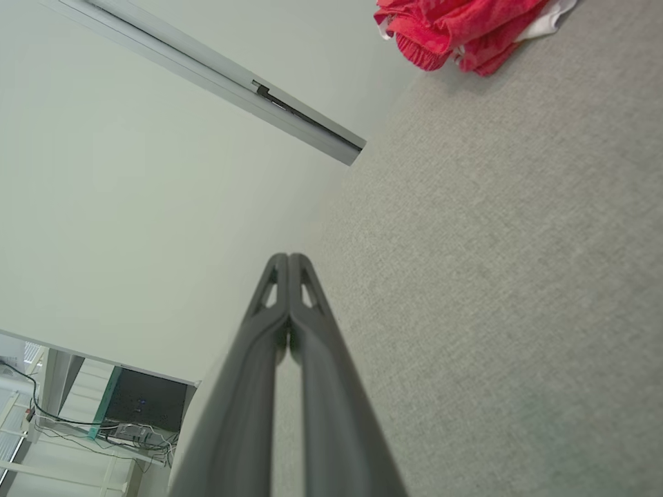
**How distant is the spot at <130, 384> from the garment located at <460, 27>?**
94.3 inches

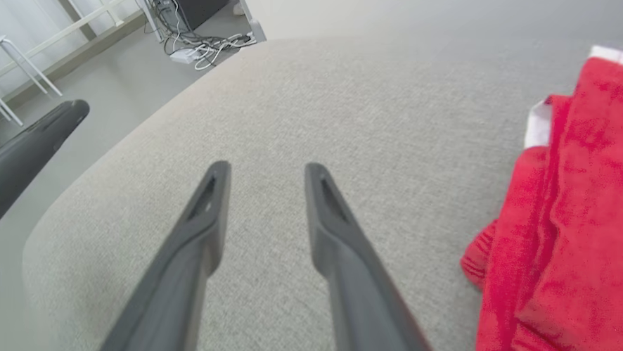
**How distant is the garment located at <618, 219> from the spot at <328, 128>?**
8.5 inches

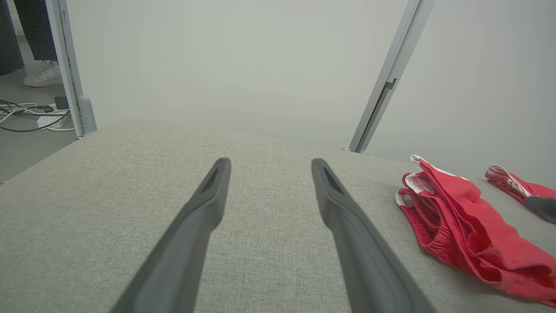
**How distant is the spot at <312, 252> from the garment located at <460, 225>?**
6.6 inches

